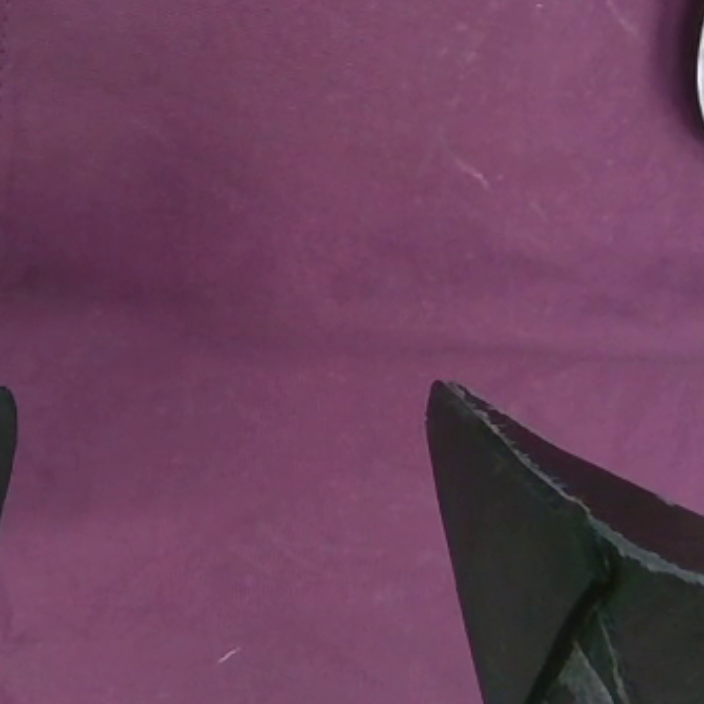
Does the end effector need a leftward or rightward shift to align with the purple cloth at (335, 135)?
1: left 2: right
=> 2
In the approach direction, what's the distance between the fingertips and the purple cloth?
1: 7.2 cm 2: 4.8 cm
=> 1
